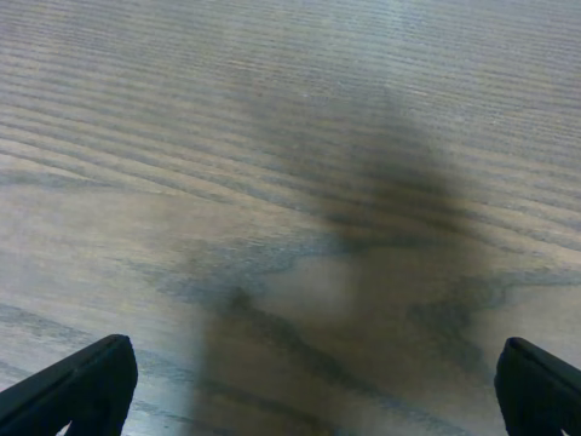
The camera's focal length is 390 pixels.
### How far back from the lens is pixel (x=368, y=41)?
The camera sees pixel (x=368, y=41) at a depth of 21.1 centimetres.

### How far away does pixel (x=132, y=382) sit from the point where this was shot?
The picture puts pixel (x=132, y=382) at a depth of 10.0 centimetres.

### How far into the scene is pixel (x=42, y=384), counting from the camera?
Pixel (x=42, y=384) sits 7.1 centimetres from the camera.

### What's the camera's distance to pixel (x=340, y=78)?
Relative to the camera, pixel (x=340, y=78) sits at a depth of 20.4 centimetres.

